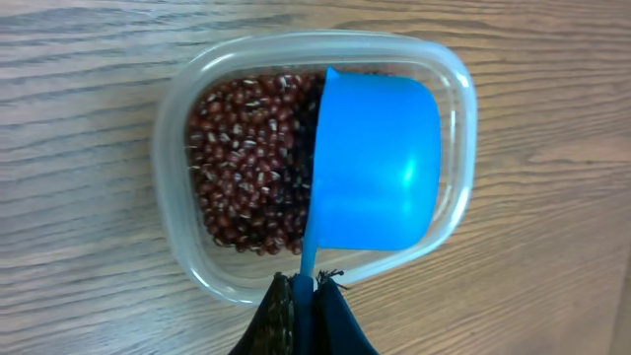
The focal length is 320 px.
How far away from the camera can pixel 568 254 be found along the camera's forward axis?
386 mm

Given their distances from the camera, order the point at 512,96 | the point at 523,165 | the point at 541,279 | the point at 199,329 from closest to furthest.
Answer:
the point at 199,329
the point at 512,96
the point at 523,165
the point at 541,279

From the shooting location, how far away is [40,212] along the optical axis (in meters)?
0.163

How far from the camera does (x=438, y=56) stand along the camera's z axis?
0.518 ft

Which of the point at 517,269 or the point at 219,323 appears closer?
the point at 219,323

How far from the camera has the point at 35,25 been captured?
0.147 m

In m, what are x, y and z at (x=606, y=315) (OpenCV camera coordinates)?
(0.433, 0.205, 0.468)

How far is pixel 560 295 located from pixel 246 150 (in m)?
0.456

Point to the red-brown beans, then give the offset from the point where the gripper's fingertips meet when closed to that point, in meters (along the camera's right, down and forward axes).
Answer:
(246, 169), offset (-0.030, -0.038, 0.055)

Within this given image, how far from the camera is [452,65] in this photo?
0.161m

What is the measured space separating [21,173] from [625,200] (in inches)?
23.93

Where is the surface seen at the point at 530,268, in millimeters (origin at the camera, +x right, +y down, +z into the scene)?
(247, 105, 359)

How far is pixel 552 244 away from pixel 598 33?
22.7 centimetres

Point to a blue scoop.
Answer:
(374, 163)

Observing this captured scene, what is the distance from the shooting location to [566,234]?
373mm

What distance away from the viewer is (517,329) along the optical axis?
377 millimetres

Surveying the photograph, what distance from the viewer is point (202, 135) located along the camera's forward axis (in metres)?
0.145

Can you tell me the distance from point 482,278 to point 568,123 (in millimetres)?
183
